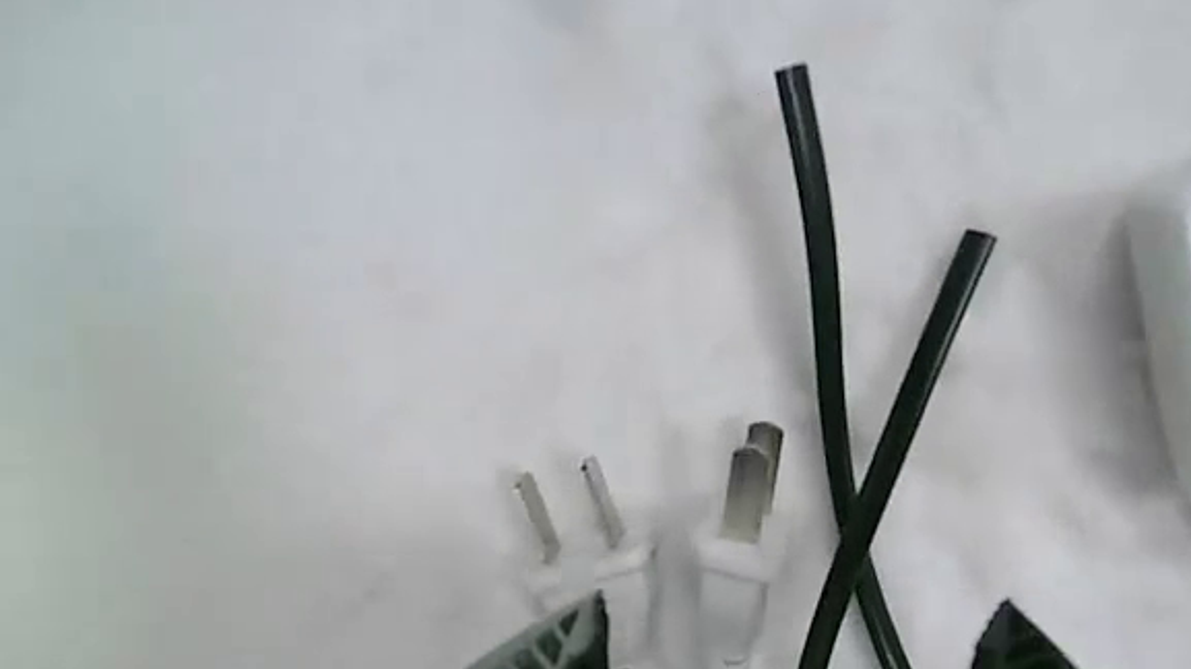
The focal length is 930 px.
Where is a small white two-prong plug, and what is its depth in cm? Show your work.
Position in the image: (739, 548)
Endpoints: (700, 576), (775, 576)
Span in the image = 775 − 700 = 75 px
Physical span ≈ 1.3 cm
Distance = focal length × physical span ÷ span in the image = 930 × 1.3 ÷ 75 = 16.1 cm
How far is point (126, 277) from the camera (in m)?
0.180
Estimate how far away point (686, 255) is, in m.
0.159
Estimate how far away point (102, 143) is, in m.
0.175
